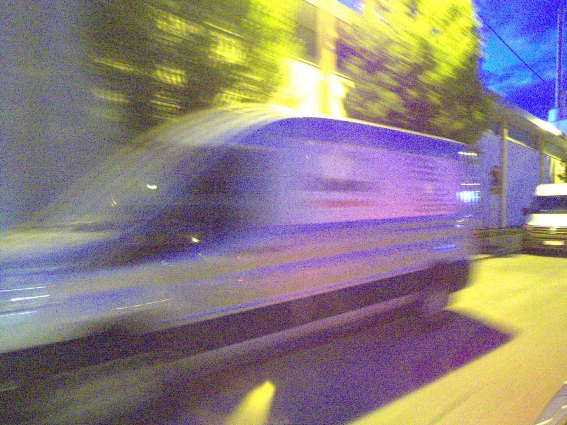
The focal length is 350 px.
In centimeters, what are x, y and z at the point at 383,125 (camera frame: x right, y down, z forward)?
(110, -91, 381)

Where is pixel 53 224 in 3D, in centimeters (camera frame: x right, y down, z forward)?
(-175, 9, 273)

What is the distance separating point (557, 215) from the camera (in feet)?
37.6

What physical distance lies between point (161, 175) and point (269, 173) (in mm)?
863

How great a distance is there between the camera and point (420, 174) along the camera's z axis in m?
4.17

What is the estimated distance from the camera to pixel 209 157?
106 inches

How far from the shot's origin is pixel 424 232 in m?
4.15

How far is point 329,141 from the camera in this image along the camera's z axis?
11.0 ft

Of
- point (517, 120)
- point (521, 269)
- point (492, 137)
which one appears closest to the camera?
point (521, 269)

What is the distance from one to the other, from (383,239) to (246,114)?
6.30 feet

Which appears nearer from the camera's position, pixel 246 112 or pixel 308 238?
pixel 246 112

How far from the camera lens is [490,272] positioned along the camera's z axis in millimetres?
8265

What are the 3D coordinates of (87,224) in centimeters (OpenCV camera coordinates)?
(-126, 8, 230)

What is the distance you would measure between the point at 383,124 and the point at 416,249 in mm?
1434

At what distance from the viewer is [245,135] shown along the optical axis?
2832 millimetres

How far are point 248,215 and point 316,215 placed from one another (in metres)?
0.70

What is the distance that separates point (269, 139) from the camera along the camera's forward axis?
2.97 meters

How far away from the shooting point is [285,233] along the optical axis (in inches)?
119

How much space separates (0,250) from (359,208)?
9.34ft

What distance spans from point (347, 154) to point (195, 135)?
152cm

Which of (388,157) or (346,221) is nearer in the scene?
(346,221)

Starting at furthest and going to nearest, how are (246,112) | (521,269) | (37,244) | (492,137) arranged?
(492,137) → (521,269) → (246,112) → (37,244)

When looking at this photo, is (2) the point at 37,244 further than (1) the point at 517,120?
No
